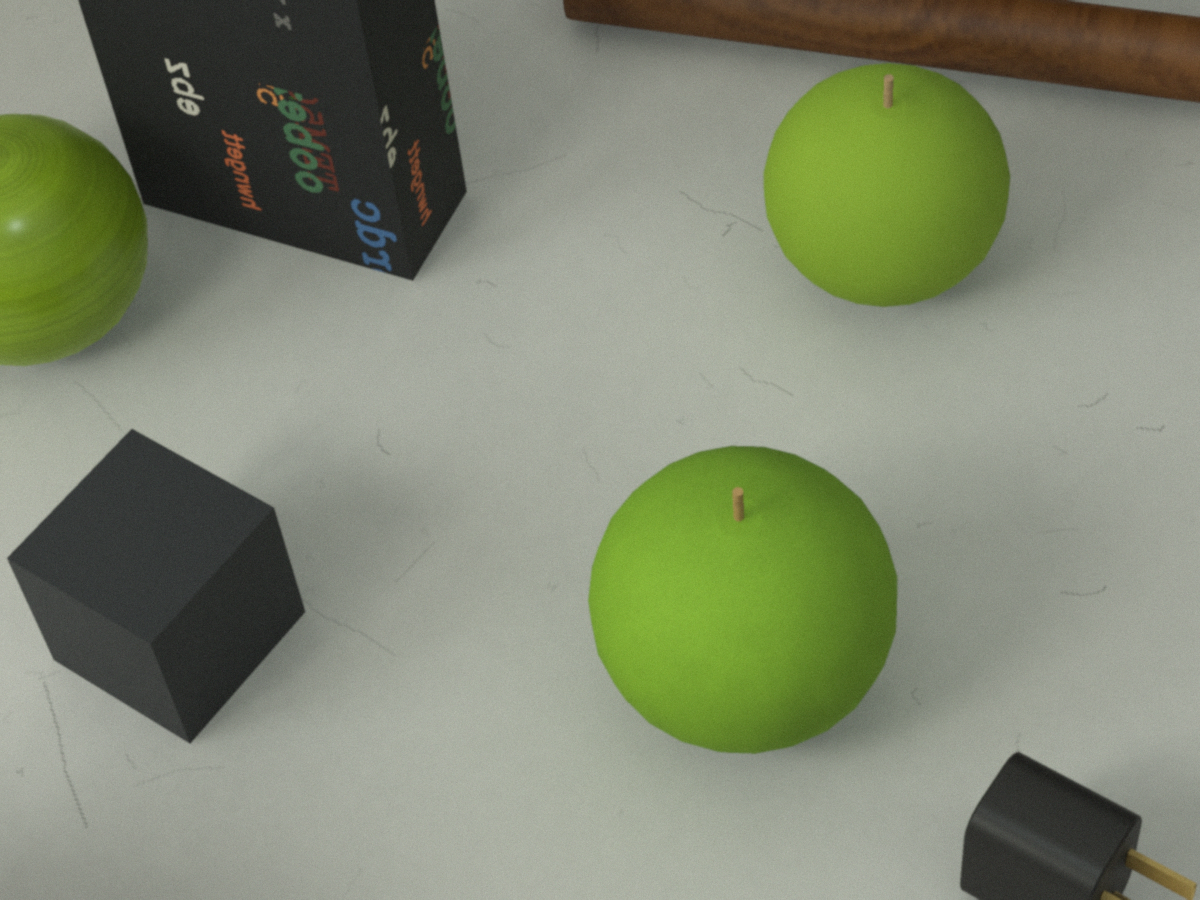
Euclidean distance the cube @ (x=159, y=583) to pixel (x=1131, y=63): 0.325 metres
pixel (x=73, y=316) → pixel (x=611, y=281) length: 0.153 metres
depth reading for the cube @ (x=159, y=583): 0.616 metres
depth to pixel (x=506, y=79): 0.780 metres
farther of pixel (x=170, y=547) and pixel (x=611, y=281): pixel (x=611, y=281)
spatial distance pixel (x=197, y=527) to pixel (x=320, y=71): 0.132 metres
